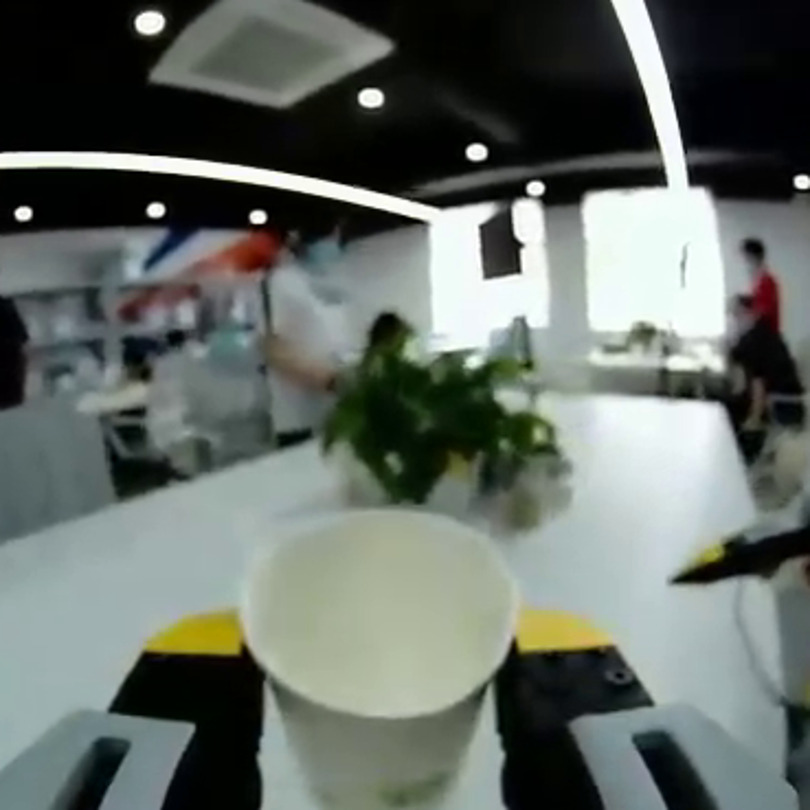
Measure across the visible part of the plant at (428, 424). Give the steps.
True size ≈ 37.1 cm
Opposite edges: (325, 424), (549, 424)
Apparent size = 549 - 325 = 224 px
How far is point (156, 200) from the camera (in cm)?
469.3
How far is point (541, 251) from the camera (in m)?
5.14
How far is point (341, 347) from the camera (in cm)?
153.7
